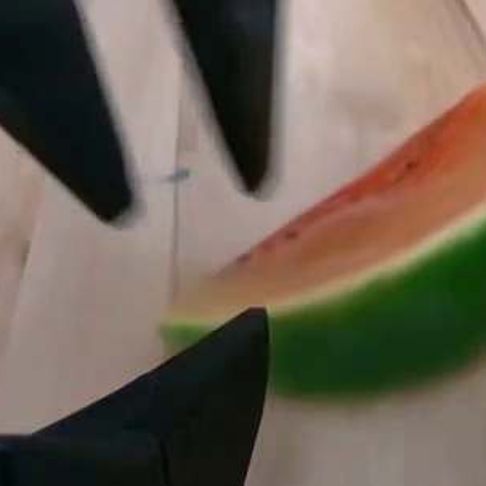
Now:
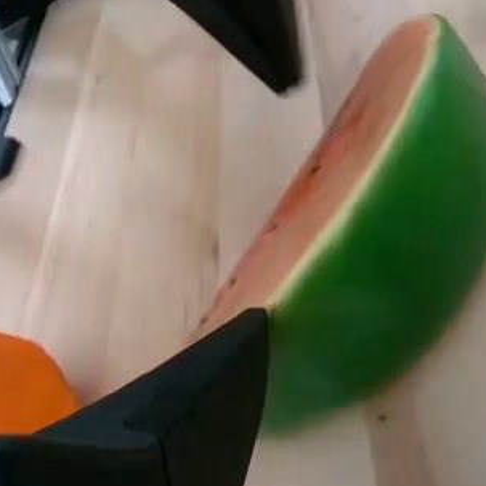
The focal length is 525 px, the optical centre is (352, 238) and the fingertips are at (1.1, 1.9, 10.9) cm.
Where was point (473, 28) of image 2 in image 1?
[334, 99]
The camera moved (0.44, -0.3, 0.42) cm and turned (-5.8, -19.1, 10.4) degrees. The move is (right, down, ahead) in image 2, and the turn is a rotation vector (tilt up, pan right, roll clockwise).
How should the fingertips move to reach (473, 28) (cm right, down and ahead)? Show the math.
Match in image 1: (334, 99)
Lens distortion: small, but there's too little parallax to triangulate reliably
Depth ~ 19.5 cm
Right of the camera = (x - centre x) * depth / focal length = (473 - 352) * 19.5 / 525 = 4.5 cm
Down from the camera = (y - centre y) * depth / focal length = (28 - 238) * 19.5 / 525 = -7.8 cm
From the fingertips = (right, down, depth) - fingertips = (4.5, -7.8, 19.5) - (1.1, 1.9, 10.9) = (3.4, -9.7, 8.6) cm
Would closing now pinch that exact spot? no
